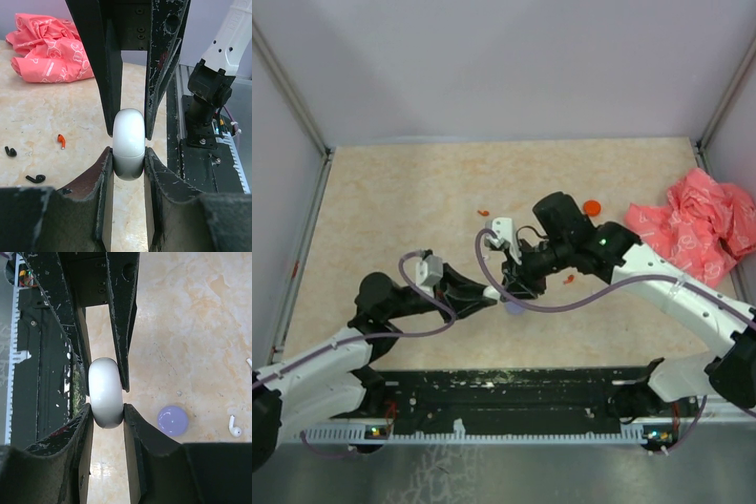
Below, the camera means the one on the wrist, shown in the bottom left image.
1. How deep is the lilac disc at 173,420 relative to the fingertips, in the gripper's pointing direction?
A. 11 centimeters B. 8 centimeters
B
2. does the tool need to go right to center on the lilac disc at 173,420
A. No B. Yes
B
